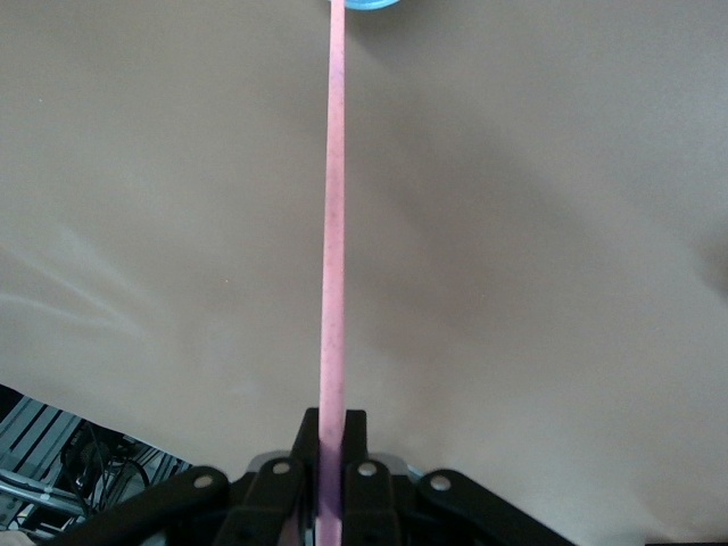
How far off is the spot at pixel (7, 262) from whoever took this picture? Somewhere near 47.5 centimeters.
Do you think the spot at pixel (30, 339) or the spot at pixel (449, 159) is closer to the camera? The closer one is the spot at pixel (449, 159).
i need the depth for the spot at pixel (596, 373) Somewhere near 50.0 centimeters.
